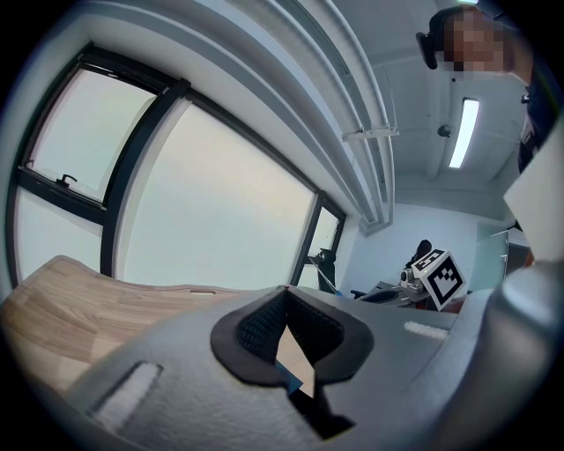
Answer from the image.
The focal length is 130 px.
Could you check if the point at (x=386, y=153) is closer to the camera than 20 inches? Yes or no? no
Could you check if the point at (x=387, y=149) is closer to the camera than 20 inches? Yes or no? no
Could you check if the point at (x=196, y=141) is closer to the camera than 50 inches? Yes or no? yes
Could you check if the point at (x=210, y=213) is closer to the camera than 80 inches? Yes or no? yes
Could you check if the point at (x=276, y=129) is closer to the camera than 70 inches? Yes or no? yes
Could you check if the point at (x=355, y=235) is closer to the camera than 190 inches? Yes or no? yes
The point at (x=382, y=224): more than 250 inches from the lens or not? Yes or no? no
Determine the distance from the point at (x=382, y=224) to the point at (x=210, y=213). around 128 inches
